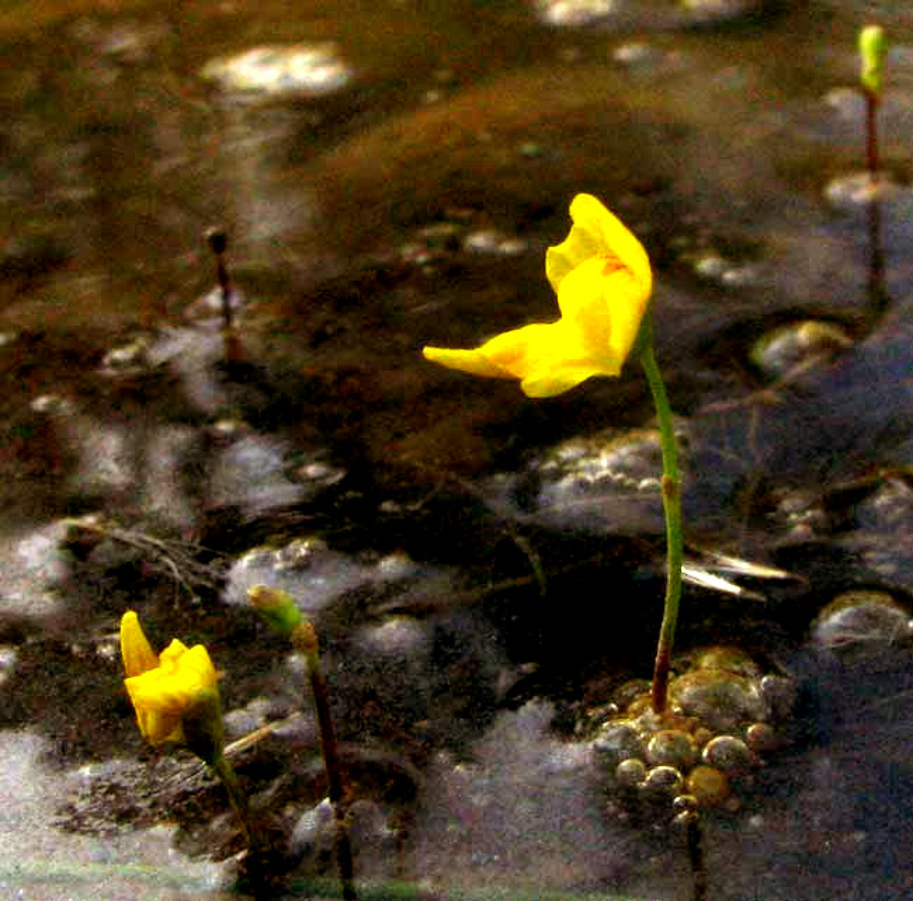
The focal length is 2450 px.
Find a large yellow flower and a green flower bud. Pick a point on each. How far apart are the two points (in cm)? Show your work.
Large yellow flower: at (583, 303), depth ≈ 14.3 cm
Green flower bud: at (872, 58), depth ≈ 21.5 cm
Difference in the image plane ≈ 3.9 cm
Depth difference = 21.5 - 14.3 = 7.2 cm
Total distance = sqrt(difference in the image plane^2 + depth difference^2) = sqrt(3.9^2 + 7.2^2) = 8.2 cm
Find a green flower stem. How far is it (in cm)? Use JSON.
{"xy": [672, 521], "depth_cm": 14.8}
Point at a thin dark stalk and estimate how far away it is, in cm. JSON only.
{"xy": [225, 292], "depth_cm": 20.0}
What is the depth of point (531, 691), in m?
0.156
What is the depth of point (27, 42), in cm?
26.1
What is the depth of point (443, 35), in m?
0.257
